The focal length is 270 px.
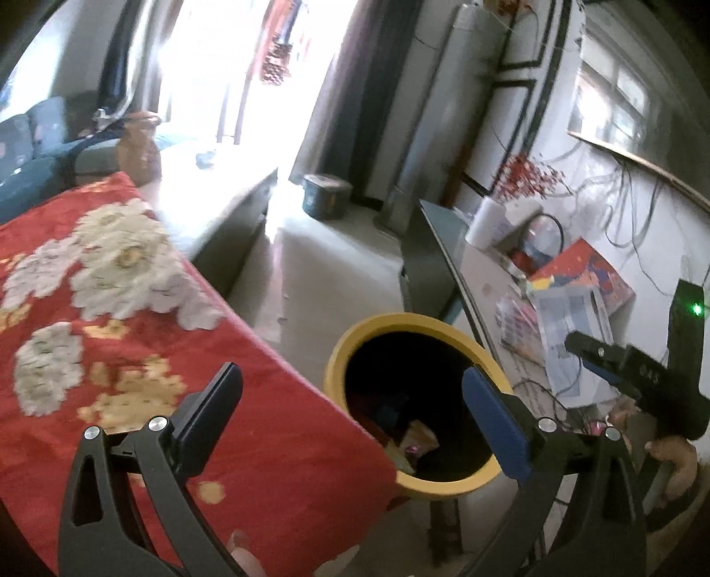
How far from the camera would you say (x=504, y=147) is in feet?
3.823

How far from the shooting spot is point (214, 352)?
200 mm

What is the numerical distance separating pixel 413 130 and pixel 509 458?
1.841 meters

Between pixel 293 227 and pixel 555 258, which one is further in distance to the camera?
pixel 293 227

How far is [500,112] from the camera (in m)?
1.196

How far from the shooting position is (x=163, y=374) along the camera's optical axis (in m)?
0.167

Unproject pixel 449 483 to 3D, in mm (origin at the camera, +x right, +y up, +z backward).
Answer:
(96, -193, -211)

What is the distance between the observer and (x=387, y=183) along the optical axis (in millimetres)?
1916

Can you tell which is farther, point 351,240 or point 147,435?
point 351,240

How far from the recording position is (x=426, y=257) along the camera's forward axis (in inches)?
39.66

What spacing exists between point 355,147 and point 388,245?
2.437 ft

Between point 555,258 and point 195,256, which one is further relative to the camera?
point 555,258

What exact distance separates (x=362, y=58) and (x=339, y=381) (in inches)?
74.94

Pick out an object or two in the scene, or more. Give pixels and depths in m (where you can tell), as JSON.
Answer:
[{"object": "yellow-rimmed bin", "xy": [448, 484], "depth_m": 0.209}, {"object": "red flowered blanket", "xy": [111, 333]}]

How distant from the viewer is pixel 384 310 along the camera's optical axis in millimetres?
1207

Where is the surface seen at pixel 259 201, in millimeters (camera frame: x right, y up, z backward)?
(-417, 401, -1119)

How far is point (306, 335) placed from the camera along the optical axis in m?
0.988

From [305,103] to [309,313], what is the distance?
7.194 feet
